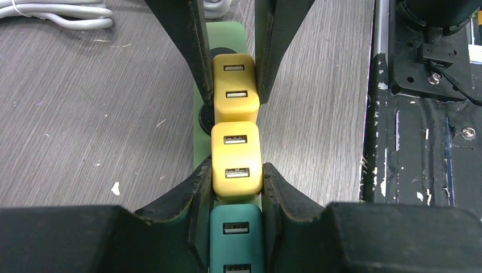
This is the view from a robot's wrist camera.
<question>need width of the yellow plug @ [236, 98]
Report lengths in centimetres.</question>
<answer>2.4 centimetres</answer>
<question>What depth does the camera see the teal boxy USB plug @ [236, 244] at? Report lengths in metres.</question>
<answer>0.109 metres</answer>
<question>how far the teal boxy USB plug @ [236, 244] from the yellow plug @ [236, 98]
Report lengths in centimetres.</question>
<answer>7.6 centimetres</answer>
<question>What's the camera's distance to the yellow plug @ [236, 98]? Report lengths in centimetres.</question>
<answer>14.0 centimetres</answer>
